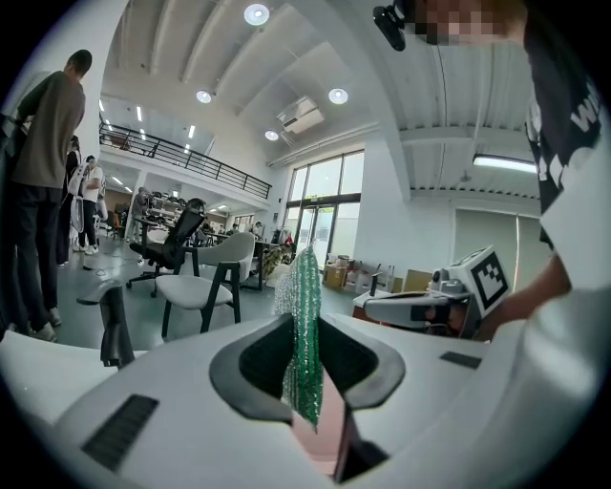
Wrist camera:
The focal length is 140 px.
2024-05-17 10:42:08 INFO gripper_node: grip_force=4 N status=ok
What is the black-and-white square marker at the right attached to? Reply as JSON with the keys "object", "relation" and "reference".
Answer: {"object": "black-and-white square marker", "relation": "on", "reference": "hand-held device"}
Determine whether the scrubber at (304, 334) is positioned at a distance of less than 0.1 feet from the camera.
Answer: no
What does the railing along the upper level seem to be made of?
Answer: It seems to be made of dark metal.
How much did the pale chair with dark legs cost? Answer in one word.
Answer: Unknown
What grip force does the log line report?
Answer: 4 N
